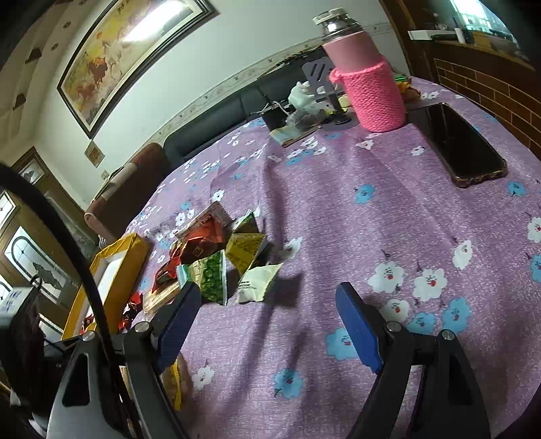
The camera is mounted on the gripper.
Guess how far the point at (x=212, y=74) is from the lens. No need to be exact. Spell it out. One hundred twenty-three centimetres
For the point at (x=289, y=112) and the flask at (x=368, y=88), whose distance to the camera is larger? The point at (x=289, y=112)
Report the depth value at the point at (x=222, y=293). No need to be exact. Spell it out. Eighteen centimetres
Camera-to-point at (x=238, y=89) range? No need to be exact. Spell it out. One hundred thirty-two centimetres
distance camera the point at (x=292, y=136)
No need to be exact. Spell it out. Thirty-five centimetres
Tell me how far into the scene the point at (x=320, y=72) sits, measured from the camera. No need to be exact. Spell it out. Twenty-seven centimetres
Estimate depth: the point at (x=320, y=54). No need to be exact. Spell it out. Ninety-eight centimetres
